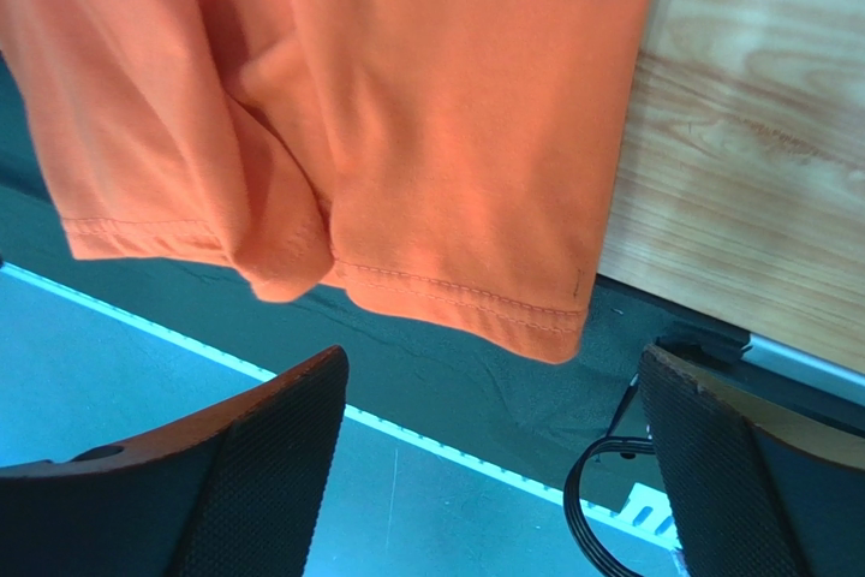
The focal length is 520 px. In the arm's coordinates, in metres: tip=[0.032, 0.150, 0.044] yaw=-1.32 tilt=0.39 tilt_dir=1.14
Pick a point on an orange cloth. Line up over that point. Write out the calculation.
Orange cloth: pixel (361, 144)
Where the gripper would land: (519, 295)
Offset right in the picture ≈ -0.053 m
Offset up in the picture ≈ 0.044 m
Picture right, in the arm's axes = (cos(yaw), sin(yaw)) = (cos(-1.32), sin(-1.32)) = (0.248, -0.969)
Picture up, in the arm's axes = (-sin(yaw), cos(yaw)) = (0.969, 0.248)
Move = offset right * picture right + offset up * picture up = -0.053 * (0.248, -0.969) + 0.044 * (0.969, 0.248) = (0.029, 0.062) m
Target = tip + move = (0.032, 0.150) + (0.029, 0.062) = (0.061, 0.212) m
Length of the move = sqrt(0.029^2 + 0.062^2) = 0.068 m
Lined up already (within 0.02 m)? 0.068 >= 0.02, so no
